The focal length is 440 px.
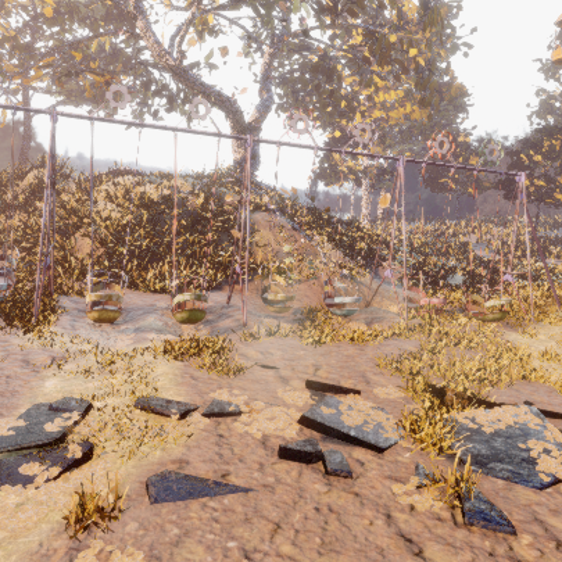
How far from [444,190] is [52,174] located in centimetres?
4798

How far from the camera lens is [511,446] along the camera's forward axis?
26.8 feet

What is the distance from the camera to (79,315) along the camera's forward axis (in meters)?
14.9

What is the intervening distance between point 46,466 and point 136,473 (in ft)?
4.01

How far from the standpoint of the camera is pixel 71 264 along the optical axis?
18.4 meters

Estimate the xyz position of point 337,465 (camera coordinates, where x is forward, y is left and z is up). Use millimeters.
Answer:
(7127, -874, -2772)

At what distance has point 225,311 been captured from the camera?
53.6 ft

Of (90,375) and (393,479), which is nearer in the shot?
(393,479)

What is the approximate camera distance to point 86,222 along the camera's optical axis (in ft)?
64.5

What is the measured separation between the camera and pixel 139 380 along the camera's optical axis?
32.2 feet

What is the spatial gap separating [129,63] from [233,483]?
44103 millimetres

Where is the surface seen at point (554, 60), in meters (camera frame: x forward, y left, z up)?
(24.44, -15.91, 12.88)

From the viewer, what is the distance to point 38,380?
9.38m

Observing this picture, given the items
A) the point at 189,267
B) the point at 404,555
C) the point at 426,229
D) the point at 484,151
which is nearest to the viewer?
the point at 404,555

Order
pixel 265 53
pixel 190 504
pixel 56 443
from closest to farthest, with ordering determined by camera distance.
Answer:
pixel 190 504 → pixel 56 443 → pixel 265 53

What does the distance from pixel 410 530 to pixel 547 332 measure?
13.6 m

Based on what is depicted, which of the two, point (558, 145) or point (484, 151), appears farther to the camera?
point (558, 145)

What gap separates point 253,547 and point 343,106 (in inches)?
1819

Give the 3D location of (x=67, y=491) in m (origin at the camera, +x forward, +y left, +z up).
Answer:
(6.22, 2.82, -2.74)

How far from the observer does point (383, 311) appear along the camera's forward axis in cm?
1858

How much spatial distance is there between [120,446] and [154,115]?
94.9 feet

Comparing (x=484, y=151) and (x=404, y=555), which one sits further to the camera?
(x=484, y=151)

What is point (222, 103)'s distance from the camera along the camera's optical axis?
84.4ft
